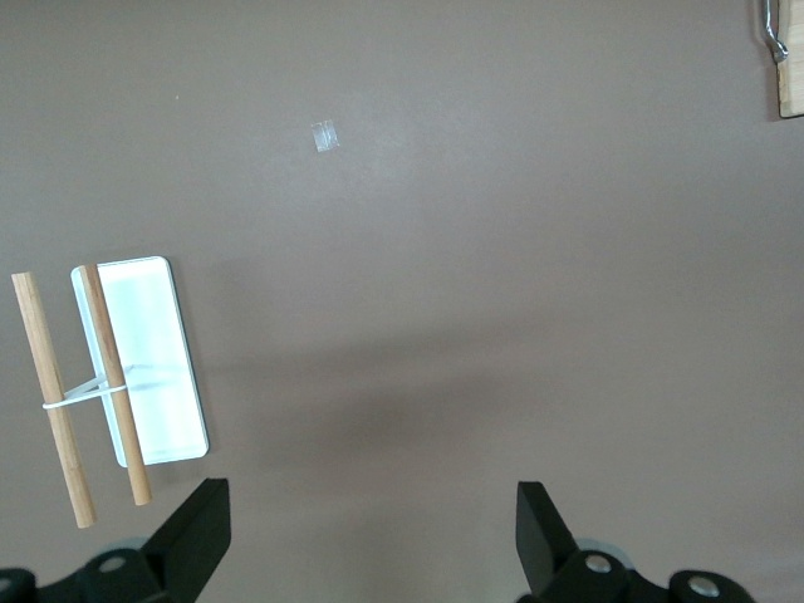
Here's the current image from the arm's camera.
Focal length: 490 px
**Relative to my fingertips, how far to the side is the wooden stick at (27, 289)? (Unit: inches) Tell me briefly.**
Roughly 12.4 inches to the left.

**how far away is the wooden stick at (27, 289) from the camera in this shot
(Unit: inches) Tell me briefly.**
The wooden stick at (27, 289) sits about 16.3 inches away.

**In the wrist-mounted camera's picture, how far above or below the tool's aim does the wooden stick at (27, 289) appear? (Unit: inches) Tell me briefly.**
2.2 inches up in the wrist view.

